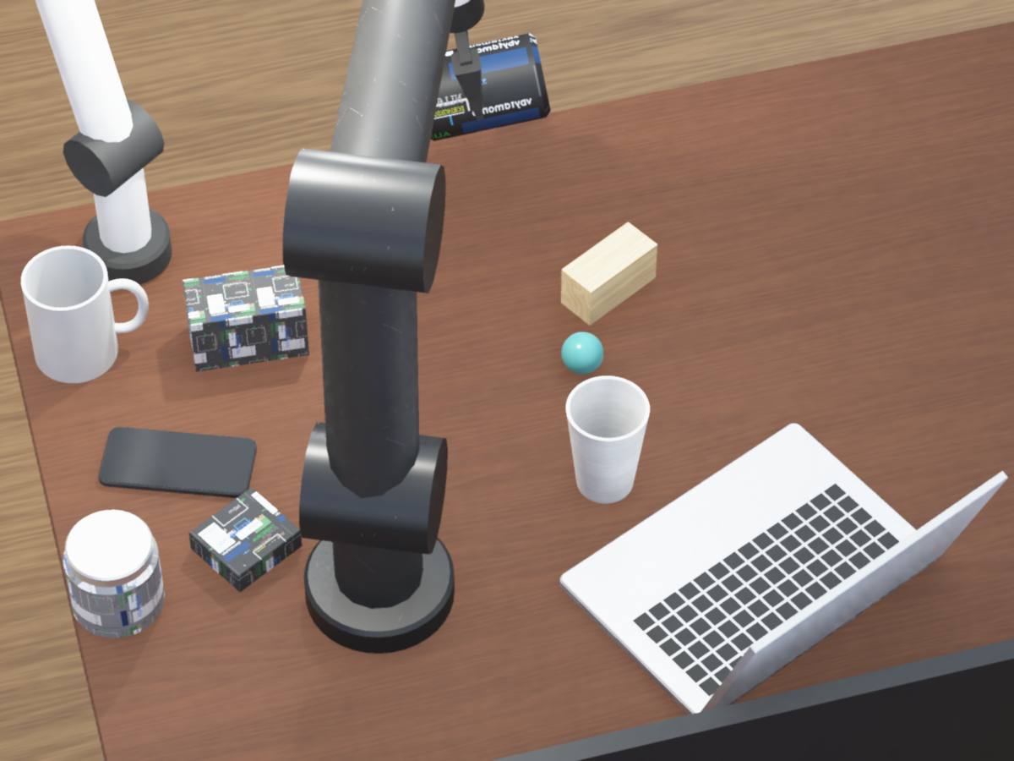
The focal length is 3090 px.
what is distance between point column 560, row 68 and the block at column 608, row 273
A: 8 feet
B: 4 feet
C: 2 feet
B
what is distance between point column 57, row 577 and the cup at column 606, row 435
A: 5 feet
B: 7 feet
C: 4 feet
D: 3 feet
C
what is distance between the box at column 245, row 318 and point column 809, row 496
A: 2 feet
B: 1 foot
A
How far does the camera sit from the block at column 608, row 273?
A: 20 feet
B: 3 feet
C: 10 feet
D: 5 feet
C
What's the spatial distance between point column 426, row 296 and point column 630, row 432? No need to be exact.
1 foot.
